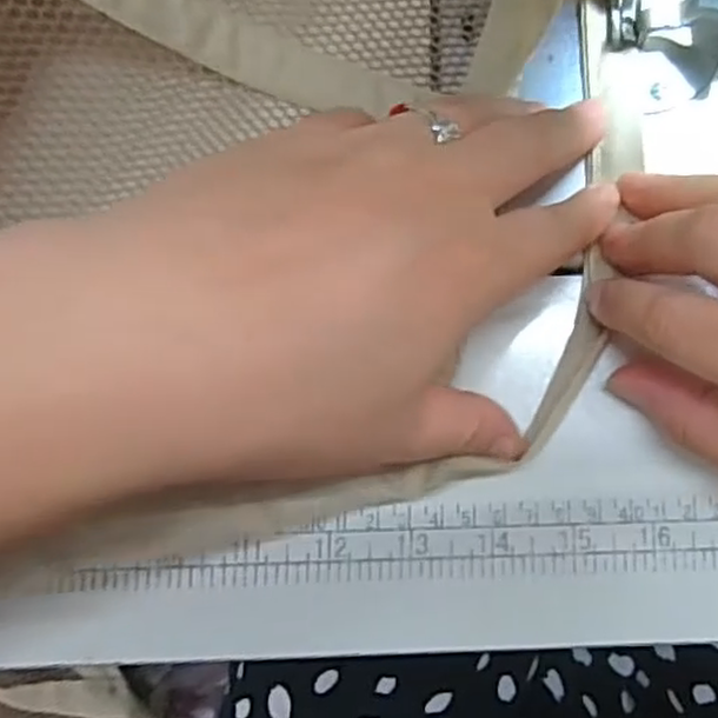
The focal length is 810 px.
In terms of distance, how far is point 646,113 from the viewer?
0.258m

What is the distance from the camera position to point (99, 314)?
0.160m

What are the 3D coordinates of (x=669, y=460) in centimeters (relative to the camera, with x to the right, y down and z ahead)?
(10.0, 3.3, 24.7)

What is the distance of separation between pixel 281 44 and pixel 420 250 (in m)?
0.129

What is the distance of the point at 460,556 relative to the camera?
0.851ft

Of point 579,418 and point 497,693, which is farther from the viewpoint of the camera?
point 497,693

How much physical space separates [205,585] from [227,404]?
125mm

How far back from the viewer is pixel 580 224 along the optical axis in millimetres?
236

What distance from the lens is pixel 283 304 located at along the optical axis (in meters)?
0.172

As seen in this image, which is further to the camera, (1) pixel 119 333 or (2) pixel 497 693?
(2) pixel 497 693

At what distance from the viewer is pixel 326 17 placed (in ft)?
0.924

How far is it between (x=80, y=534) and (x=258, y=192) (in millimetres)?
107

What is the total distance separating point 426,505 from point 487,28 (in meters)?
0.160

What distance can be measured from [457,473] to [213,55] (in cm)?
15.7

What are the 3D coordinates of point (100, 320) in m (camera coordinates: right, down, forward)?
(-0.043, -0.007, 0.160)

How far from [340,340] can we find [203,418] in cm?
3.2

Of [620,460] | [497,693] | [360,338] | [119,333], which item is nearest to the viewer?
[119,333]

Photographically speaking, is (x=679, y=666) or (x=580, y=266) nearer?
(x=580, y=266)

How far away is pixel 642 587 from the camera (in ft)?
0.812

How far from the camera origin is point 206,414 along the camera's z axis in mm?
166

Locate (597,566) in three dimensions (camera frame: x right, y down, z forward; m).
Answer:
(0.077, 0.066, 0.250)

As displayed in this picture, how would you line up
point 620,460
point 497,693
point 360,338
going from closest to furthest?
point 360,338 → point 620,460 → point 497,693

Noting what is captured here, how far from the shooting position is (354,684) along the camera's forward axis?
0.361 metres
